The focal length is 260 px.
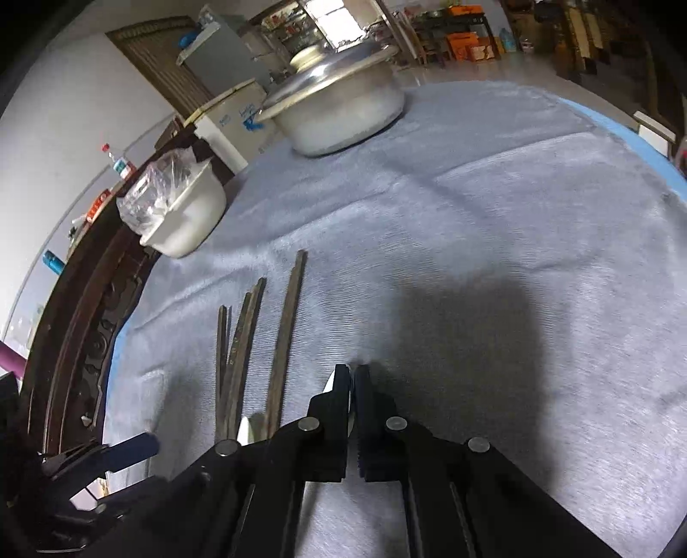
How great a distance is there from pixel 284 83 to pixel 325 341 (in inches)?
12.74

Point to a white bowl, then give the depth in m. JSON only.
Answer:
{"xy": [189, 223], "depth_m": 0.336}

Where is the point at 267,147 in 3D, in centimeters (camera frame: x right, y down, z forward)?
(-59.8, -115.6, 164.9)

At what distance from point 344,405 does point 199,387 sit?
0.552ft

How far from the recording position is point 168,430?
189mm

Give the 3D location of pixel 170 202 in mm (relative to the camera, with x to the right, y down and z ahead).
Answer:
(-254, -143, 295)

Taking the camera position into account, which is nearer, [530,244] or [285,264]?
[530,244]

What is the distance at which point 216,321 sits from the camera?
22.8 cm

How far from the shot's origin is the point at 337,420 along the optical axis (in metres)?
0.086

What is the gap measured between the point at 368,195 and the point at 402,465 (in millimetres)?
199

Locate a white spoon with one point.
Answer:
[330,382]

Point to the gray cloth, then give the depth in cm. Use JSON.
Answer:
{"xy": [494, 206], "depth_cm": 14.5}

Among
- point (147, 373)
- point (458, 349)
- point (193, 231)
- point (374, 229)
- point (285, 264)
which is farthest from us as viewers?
point (193, 231)

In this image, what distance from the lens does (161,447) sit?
183mm

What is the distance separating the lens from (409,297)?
0.472 ft

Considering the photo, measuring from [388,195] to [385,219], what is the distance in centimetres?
2.8

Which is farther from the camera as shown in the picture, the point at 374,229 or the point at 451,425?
the point at 374,229

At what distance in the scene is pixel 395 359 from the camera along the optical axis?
0.130 meters

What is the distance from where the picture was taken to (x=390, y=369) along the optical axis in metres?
0.128

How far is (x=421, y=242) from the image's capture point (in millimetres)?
159

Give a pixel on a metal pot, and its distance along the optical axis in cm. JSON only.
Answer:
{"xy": [344, 116], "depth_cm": 24.7}
